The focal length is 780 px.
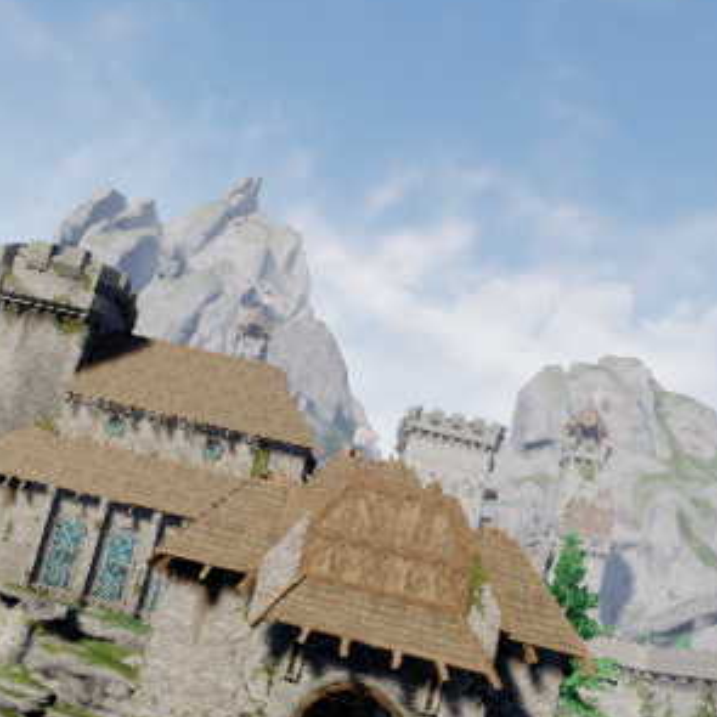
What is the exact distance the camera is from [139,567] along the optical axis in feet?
128

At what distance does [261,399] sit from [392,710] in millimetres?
29850

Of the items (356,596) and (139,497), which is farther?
(139,497)

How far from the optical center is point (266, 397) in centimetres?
4785

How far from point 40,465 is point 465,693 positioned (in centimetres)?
2958

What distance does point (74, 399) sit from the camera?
4514 cm

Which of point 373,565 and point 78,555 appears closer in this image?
point 373,565

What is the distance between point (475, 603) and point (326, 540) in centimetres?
417

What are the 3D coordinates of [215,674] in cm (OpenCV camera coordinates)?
(-426, 940, 2175)

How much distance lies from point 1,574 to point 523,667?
2875cm

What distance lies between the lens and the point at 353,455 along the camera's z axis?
106 feet

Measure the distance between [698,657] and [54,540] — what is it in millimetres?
64643

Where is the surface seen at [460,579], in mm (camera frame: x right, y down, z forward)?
(2608, 5937, 20596)

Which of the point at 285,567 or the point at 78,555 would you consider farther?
the point at 78,555

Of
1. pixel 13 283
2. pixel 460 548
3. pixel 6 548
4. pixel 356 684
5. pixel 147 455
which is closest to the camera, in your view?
pixel 356 684

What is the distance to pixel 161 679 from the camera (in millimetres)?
21516

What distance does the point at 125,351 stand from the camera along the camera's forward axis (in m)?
48.7

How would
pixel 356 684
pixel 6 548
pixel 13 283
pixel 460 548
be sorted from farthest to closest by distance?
1. pixel 13 283
2. pixel 6 548
3. pixel 460 548
4. pixel 356 684

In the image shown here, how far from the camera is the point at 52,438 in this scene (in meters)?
42.5

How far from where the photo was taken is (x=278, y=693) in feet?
62.5

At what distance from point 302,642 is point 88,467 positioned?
26624 millimetres

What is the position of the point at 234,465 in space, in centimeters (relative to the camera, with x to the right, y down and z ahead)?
(-741, 642, 4467)

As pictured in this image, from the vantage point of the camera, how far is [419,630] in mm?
19597
